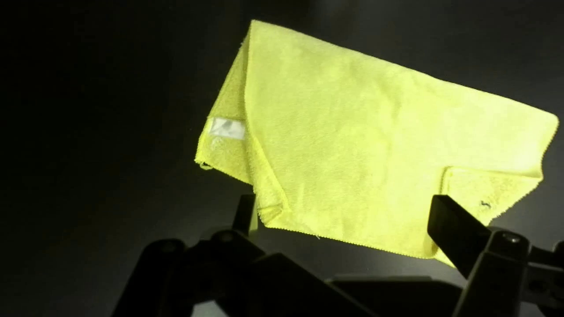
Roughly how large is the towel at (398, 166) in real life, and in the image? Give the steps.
Physical size ≈ 33.0 cm
Edges: (212, 107), (514, 203)
Size in the image = √((514 − 212)² + (203 − 107)²) = 317 px
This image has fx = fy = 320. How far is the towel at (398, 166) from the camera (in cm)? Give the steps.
Distance from the camera = focal length × physical size / size in the image = 320 × 33.0 / 317 = 33.3 cm
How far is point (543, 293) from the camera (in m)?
0.112
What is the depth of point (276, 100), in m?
0.327
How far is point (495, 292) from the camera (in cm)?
8.2
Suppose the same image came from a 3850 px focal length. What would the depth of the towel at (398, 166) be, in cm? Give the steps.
Distance from the camera = focal length × physical size / size in the image = 3850 × 33.0 / 317 = 400.8 cm
